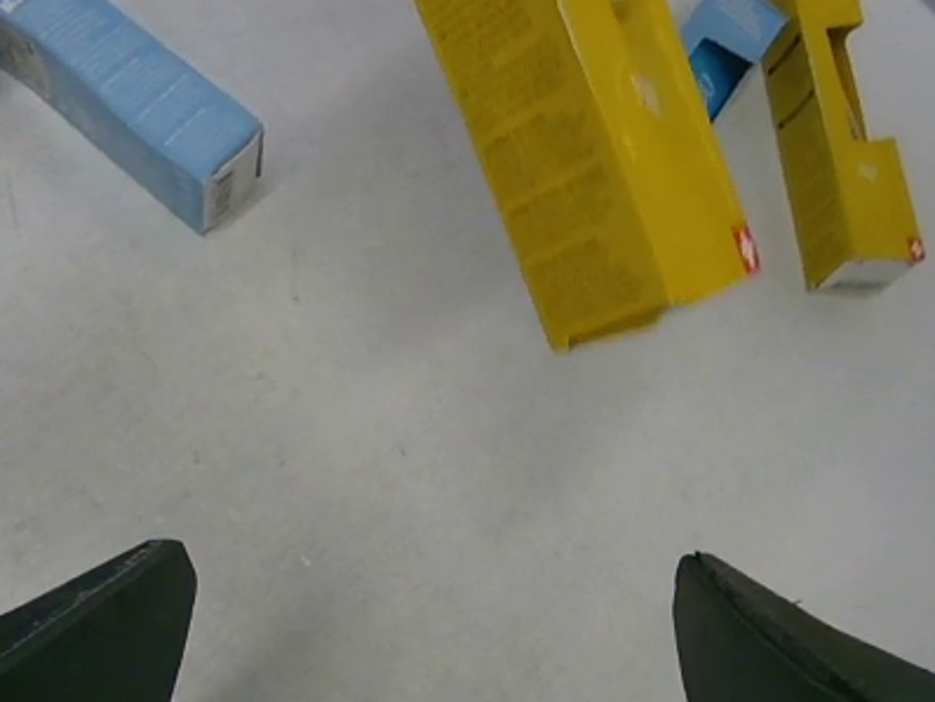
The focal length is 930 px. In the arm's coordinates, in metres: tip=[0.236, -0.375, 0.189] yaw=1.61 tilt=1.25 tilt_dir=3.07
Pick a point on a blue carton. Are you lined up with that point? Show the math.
Blue carton: pixel (132, 97)
Spot straight below the gripper: (288, 684)
Error right in the image: about -0.072 m
Error up in the image: about 0.181 m
Image right, in the arm's axes = (cos(yaw), sin(yaw)) = (cos(1.61), sin(1.61)) = (-0.039, 0.999)
Image up, in the arm's axes = (-sin(yaw), cos(yaw)) = (-0.999, -0.039)
Move = error right * image right + error up * image up = -0.072 * (-0.039, 0.999) + 0.181 * (-0.999, -0.039) = (-0.178, -0.079) m
New position = tip + move = (0.236, -0.375) + (-0.178, -0.079) = (0.058, -0.454) m
Length of the move = sqrt((-0.178)^2 + (-0.079)^2) = 0.195 m
Lined up (within 0.02 m)? 0.195 >= 0.02, so no
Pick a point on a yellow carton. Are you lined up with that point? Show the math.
Yellow carton: pixel (572, 81)
Spot straight below the gripper: (288, 684)
Error right in the image: about 0.021 m
Error up in the image: about 0.091 m
Image right, in the arm's axes = (cos(yaw), sin(yaw)) = (cos(1.61), sin(1.61)) = (-0.039, 0.999)
Image up, in the arm's axes = (-sin(yaw), cos(yaw)) = (-0.999, -0.039)
Move = error right * image right + error up * image up = 0.021 * (-0.039, 0.999) + 0.091 * (-0.999, -0.039) = (-0.092, 0.017) m
New position = tip + move = (0.236, -0.375) + (-0.092, 0.017) = (0.144, -0.358) m
Length of the move = sqrt((-0.092)^2 + 0.017^2) = 0.094 m
Lined up (within 0.02 m)? 0.094 >= 0.02, so no
